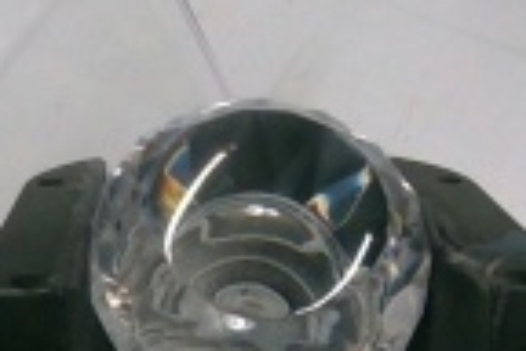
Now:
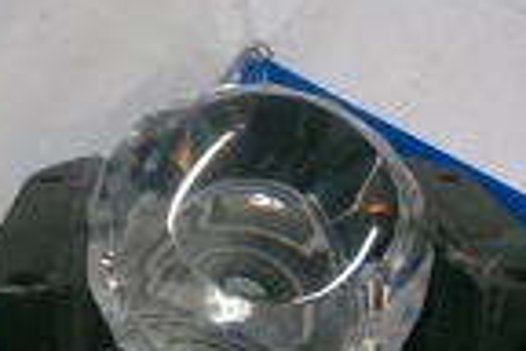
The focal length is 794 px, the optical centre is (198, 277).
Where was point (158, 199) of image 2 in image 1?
moved
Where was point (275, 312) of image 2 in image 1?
moved
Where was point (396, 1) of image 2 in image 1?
[375, 51]
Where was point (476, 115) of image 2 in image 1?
[455, 154]
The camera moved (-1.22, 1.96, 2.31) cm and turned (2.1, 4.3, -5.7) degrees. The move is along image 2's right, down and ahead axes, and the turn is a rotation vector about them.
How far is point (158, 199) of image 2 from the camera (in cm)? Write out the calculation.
Match in image 1: it moved, so can't triangulate
Depth ≈ 10.3 cm
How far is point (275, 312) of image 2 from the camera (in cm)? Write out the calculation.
Match in image 1: it moved, so can't triangulate
Depth ≈ 9.3 cm
